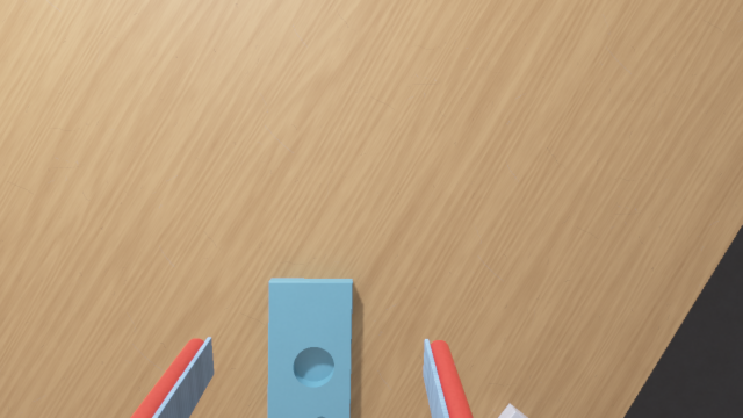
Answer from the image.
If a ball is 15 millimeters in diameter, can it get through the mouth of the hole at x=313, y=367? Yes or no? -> Yes.
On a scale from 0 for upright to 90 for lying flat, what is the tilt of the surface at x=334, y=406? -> 90°.
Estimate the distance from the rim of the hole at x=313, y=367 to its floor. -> 9 millimeters.
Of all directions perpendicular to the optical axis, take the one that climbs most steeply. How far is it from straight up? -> 85°.
